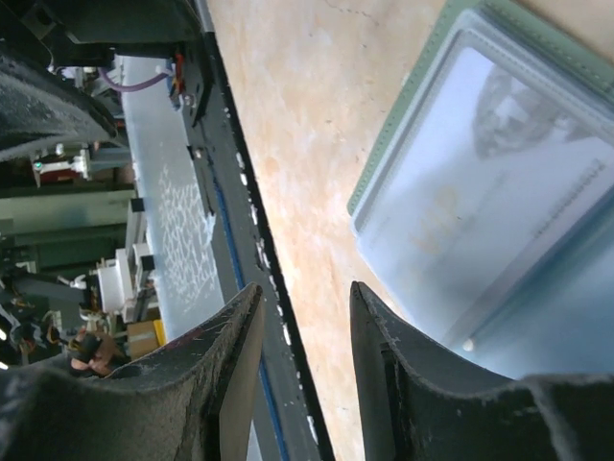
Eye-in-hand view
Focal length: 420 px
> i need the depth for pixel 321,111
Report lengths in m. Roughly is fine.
0.22 m
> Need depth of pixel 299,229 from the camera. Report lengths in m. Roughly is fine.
0.26 m
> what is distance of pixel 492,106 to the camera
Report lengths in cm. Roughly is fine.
11 cm
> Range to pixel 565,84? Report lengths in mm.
97 mm
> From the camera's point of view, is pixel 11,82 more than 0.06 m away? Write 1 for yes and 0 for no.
1
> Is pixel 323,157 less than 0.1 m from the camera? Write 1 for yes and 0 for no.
0
